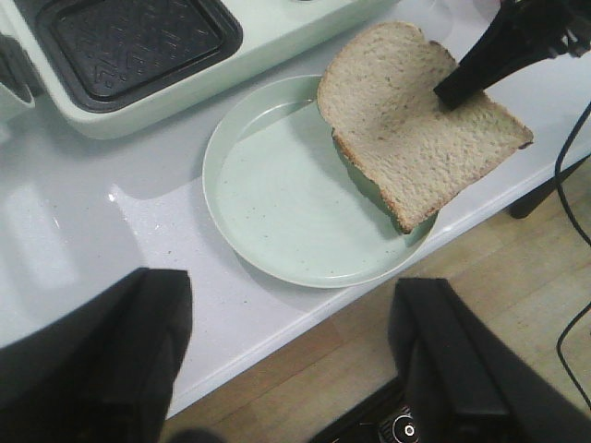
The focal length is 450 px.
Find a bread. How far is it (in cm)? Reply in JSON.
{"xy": [421, 149], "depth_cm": 31.9}
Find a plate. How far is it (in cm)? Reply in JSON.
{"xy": [294, 208], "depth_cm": 34.9}
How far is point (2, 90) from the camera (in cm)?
25.1
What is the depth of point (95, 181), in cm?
35.8
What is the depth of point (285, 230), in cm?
34.1
